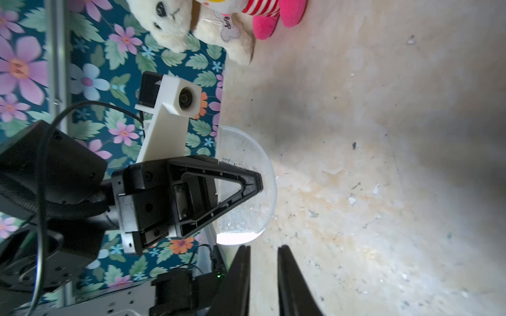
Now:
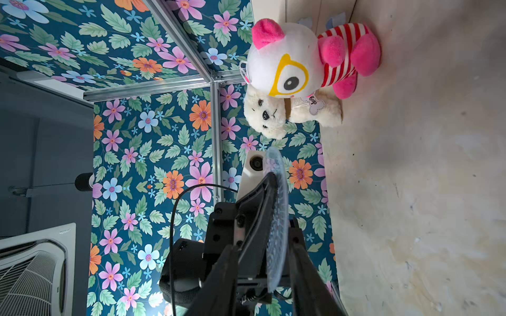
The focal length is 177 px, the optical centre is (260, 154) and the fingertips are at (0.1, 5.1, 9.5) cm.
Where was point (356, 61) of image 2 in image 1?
[282, 4]
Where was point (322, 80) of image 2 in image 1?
[245, 4]
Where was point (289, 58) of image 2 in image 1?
out of view
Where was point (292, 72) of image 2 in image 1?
out of view
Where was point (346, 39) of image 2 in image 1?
out of view
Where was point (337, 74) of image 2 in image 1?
[262, 7]
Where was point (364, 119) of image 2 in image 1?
[270, 69]
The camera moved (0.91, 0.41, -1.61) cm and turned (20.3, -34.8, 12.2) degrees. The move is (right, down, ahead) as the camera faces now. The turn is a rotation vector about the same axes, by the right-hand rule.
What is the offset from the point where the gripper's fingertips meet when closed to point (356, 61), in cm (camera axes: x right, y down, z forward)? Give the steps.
Match in image 1: (282, 4)
Lens distortion: small, but non-square pixels can throw off triangulation
Estimated depth ≈ 23.4 cm
Right of the camera ≈ 12.6 cm
Down from the camera ≈ -11.4 cm
From the fingertips = (right, down, depth) - fingertips = (12.6, -11.4, 23.4) - (0.1, 5.1, 9.5) = (12.5, -16.5, 13.9) cm
Is that point where the fingertips would close? no
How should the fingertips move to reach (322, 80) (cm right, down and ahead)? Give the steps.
Match in image 1: (245, 4)
Lens distortion: small
With the camera's turn undone = (245, 4) rotated by (-20.3, 34.8, -12.2) degrees = (329, 77)
Shift in x = 329 - 322 = 7 px, too small to triangulate
Estimated depth ≈ 25.9 cm
Right of the camera ≈ 9.1 cm
Down from the camera ≈ -10.1 cm
From the fingertips = (right, down, depth) - fingertips = (9.1, -10.1, 25.9) - (0.1, 5.1, 9.5) = (9.0, -15.2, 16.4) cm
Is that point where the fingertips would close? no
